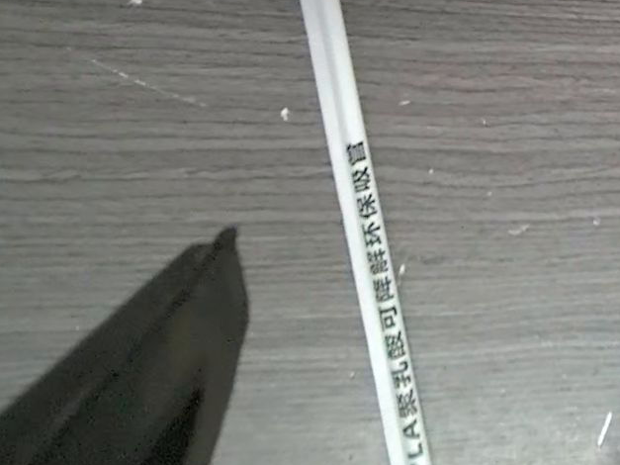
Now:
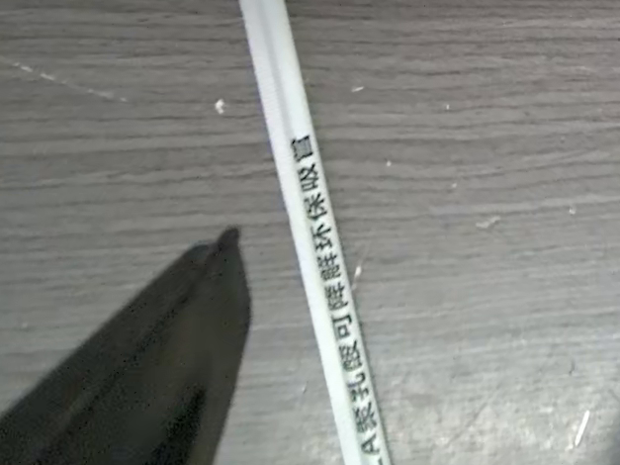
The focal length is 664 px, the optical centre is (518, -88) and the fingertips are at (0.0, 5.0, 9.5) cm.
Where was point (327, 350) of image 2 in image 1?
[374, 341]
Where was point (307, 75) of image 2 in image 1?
[361, 88]
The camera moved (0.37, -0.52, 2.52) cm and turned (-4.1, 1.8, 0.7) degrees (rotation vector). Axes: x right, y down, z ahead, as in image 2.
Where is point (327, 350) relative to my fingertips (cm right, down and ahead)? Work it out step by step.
Match in image 1: (374, 341)
Lens distortion: small
Without the rotation = (374, 341) rotated by (4.1, -1.8, -0.7) degrees = (363, 281)
Parallax in y = 281 − 350 = -69 px
Pixels from centre = 281 − (-88) = 369 px
Depth = (focal length × move down − pixels from centre × move ahead) ÷ parallax = (664 × (-0.52) − 369 × 2.52) ÷ (-69) = (-345.28 − 929.88) ÷ (-69) = -1275.16 ÷ (-69) = 18.5 cm
Right of the camera ≈ -5.4 cm
Down from the camera ≈ 11.4 cm
Offset = (right, down, depth) − fingertips = (-5.4, 11.4, 18.5) − (0.0, 5.0, 9.5) = (-5.4, 6.4, 9.0) cm
Is that point where the fingertips would close? no
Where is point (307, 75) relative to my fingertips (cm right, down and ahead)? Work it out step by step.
Match in image 1: (361, 88)
Lens distortion: small
Without the rotation = (361, 88) rotated by (4.1, -1.8, -0.7) degrees = (343, 41)
Parallax in x = 343 − 307 = 36 px
Pixels from centre = 343 − 518 = -175 px
Depth = (focal length × move right − pixels from centre × move ahead) ÷ parallax = (664 × 0.37 − (-175) × 2.52) ÷ 36 = (245.68 − (-441)) ÷ 36 = 686.68 ÷ 36 = 19.1 cm
Right of the camera ≈ -6.1 cm
Down from the camera ≈ 4.4 cm
Offset = (right, down, depth) − fingertips = (-6.1, 4.4, 19.1) − (0.0, 5.0, 9.5) = (-6.1, -0.6, 9.6) cm
Is that point where the fingertips would close? no
